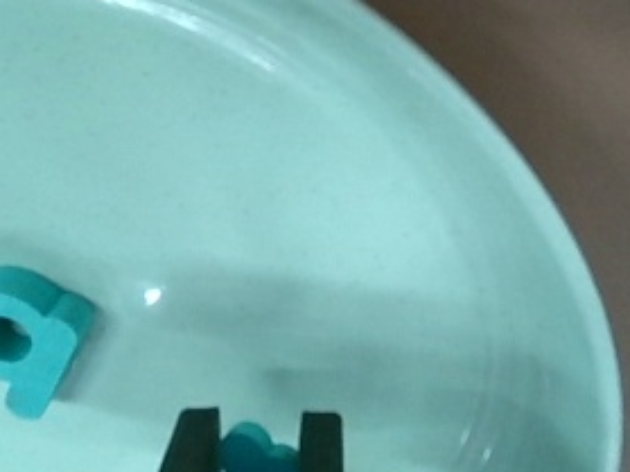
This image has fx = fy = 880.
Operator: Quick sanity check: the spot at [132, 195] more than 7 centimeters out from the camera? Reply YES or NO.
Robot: YES.
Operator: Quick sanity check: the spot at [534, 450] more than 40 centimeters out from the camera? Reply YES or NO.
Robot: NO.
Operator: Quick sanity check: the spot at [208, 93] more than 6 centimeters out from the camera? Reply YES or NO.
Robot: YES.
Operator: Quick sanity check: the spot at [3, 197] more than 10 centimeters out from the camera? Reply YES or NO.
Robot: YES.
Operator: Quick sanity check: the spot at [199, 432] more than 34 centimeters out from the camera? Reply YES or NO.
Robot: NO.
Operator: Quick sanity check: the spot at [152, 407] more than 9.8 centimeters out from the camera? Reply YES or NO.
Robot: YES.
